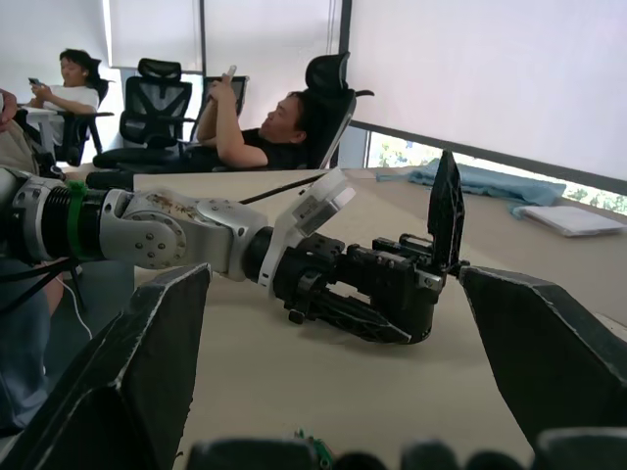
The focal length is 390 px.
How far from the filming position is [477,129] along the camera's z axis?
1.10 meters

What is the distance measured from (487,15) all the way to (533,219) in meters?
0.77

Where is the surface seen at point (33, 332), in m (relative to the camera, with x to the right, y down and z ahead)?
(-0.659, 0.230, 0.890)

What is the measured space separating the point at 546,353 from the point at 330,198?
0.686 feet

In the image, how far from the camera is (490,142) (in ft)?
3.49

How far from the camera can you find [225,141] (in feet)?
3.73

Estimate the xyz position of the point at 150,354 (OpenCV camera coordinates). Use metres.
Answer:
(-0.028, 0.021, 0.065)

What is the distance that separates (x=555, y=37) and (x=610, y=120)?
0.26 meters

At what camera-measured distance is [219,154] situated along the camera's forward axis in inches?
45.52

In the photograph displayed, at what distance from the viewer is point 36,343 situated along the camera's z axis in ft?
2.94

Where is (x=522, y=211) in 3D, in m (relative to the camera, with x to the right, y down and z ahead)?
(0.329, -0.036, 0.617)

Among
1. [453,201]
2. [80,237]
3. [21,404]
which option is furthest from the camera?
[21,404]

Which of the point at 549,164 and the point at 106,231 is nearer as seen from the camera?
the point at 106,231

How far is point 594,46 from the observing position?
2.792ft

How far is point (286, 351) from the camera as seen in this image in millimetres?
271

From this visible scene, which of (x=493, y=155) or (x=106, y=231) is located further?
(x=493, y=155)

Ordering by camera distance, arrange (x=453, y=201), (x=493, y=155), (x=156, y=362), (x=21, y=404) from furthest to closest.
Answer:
(x=493, y=155) → (x=21, y=404) → (x=453, y=201) → (x=156, y=362)

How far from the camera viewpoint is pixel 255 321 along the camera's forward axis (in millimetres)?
301

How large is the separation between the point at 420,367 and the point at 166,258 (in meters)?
0.20

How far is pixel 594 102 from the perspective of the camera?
0.84 meters

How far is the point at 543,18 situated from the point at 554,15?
28 mm

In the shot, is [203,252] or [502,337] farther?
[203,252]

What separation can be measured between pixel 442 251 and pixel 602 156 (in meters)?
0.80
